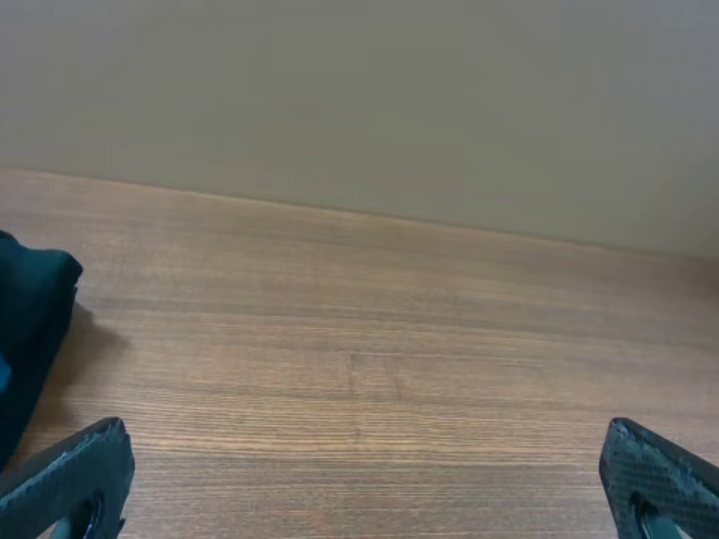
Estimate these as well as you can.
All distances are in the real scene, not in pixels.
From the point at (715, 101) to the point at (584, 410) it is 475 mm.
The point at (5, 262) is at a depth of 291 mm.
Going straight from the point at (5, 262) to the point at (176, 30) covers 320 mm.
